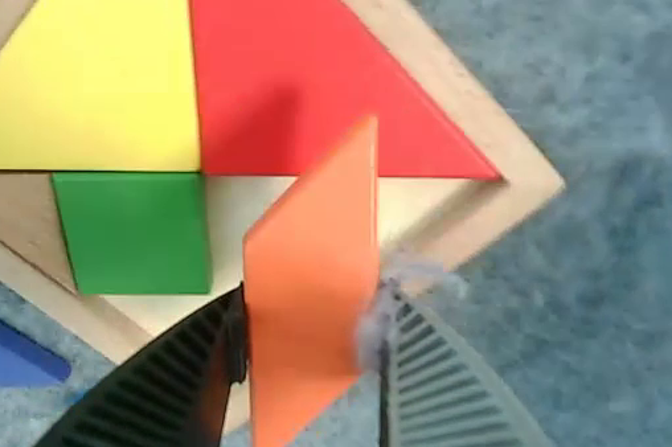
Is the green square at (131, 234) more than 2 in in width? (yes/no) no
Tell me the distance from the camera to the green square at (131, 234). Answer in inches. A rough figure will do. 6 in
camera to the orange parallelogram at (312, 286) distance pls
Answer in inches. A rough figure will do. 5 in
